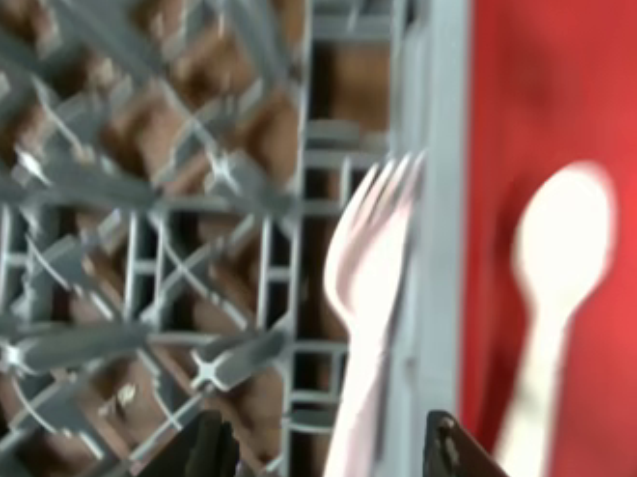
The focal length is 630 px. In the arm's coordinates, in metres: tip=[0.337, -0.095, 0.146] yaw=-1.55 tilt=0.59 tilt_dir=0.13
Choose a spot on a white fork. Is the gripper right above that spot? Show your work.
White fork: pixel (363, 259)
Where the gripper would land: (350, 369)
Offset right in the image ≈ 0.005 m
Offset up in the image ≈ 0.034 m
Image right, in the arm's axes = (cos(yaw), sin(yaw)) = (cos(-1.55), sin(-1.55)) = (0.021, -1.000)
Image up, in the arm's axes = (-sin(yaw), cos(yaw)) = (1.000, 0.021)
Move = offset right * image right + offset up * image up = 0.005 * (0.021, -1.000) + 0.034 * (1.000, 0.021) = (0.034, -0.004) m
New position = tip + move = (0.337, -0.095) + (0.034, -0.004) = (0.371, -0.099) m
Distance to move = sqrt(0.034^2 + (-0.004)^2) = 0.034 m
Lined up (within 0.02 m)? 0.034 >= 0.02, so no
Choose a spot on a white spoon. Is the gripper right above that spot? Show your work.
White spoon: pixel (566, 230)
Where the gripper would land: (350, 369)
Offset right in the image ≈ 0.080 m
Offset up in the image ≈ 0.048 m
Image right, in the arm's axes = (cos(yaw), sin(yaw)) = (cos(-1.55), sin(-1.55)) = (0.021, -1.000)
Image up, in the arm's axes = (-sin(yaw), cos(yaw)) = (1.000, 0.021)
Move = offset right * image right + offset up * image up = 0.080 * (0.021, -1.000) + 0.048 * (1.000, 0.021) = (0.050, -0.079) m
New position = tip + move = (0.337, -0.095) + (0.050, -0.079) = (0.387, -0.174) m
Distance to move = sqrt(0.050^2 + (-0.079)^2) = 0.093 m
Lined up (within 0.02 m)? 0.093 >= 0.02, so no
